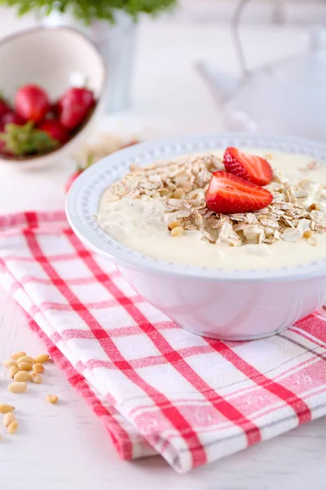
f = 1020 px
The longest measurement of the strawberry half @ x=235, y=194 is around 3.5 cm.
